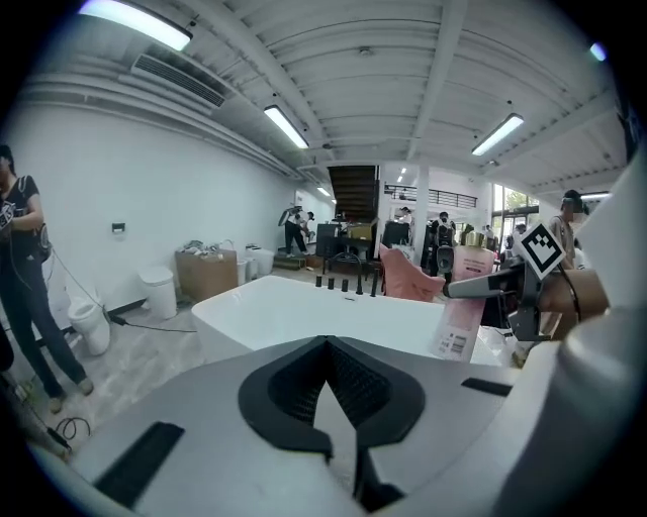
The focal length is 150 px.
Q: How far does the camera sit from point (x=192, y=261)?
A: Point (x=192, y=261) lies at roughly 1.64 metres from the camera.
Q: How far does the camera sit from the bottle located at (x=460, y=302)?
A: The bottle located at (x=460, y=302) lies at roughly 0.19 metres from the camera.
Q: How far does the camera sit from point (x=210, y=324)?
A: Point (x=210, y=324) lies at roughly 0.57 metres from the camera.
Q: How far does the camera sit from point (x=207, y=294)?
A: Point (x=207, y=294) lies at roughly 1.66 metres from the camera.
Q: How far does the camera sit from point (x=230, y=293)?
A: Point (x=230, y=293) lies at roughly 0.92 metres from the camera.
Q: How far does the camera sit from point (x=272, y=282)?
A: Point (x=272, y=282) lies at roughly 1.21 metres from the camera.
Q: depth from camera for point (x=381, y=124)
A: The photo places point (x=381, y=124) at a depth of 2.07 metres.
